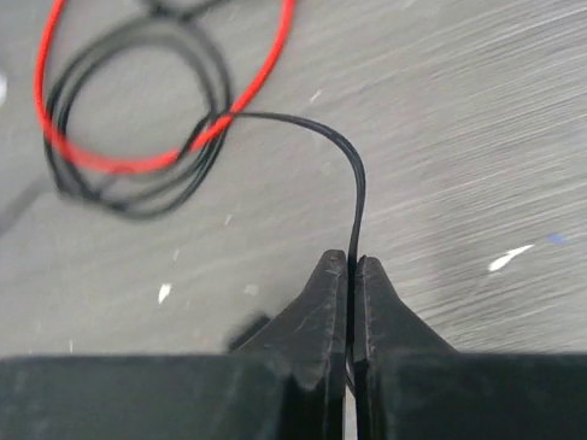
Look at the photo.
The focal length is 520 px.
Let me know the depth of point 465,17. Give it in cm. 32.4 centimeters
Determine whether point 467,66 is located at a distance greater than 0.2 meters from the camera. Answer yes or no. yes
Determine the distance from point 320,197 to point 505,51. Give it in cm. 15.2 centimeters
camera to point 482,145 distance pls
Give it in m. 0.313 meters
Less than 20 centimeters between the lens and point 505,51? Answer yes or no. no
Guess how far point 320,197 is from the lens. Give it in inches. 13.6 inches
